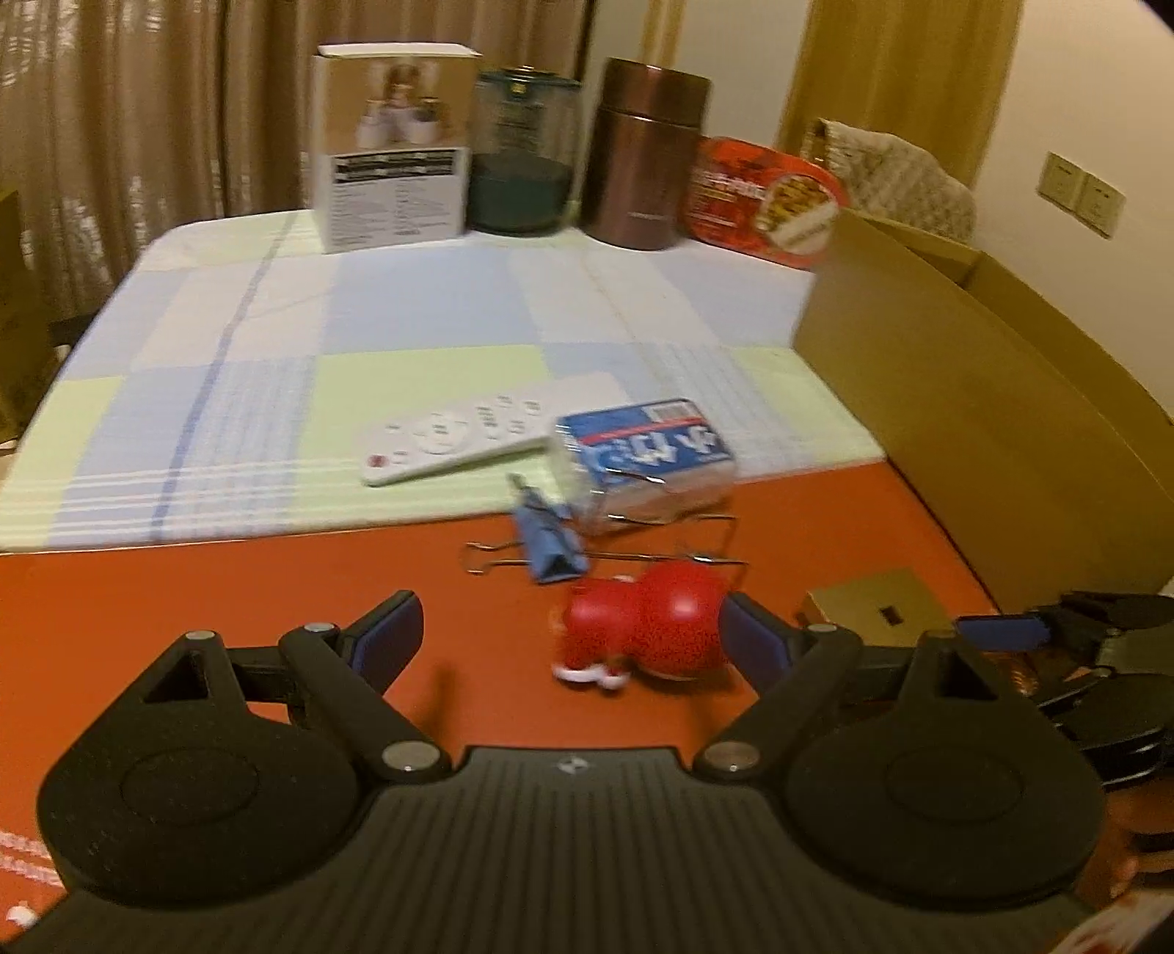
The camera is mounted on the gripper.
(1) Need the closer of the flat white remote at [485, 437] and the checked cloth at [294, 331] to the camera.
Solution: flat white remote
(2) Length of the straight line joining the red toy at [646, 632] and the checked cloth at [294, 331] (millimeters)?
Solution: 303
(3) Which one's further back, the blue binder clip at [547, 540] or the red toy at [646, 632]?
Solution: blue binder clip
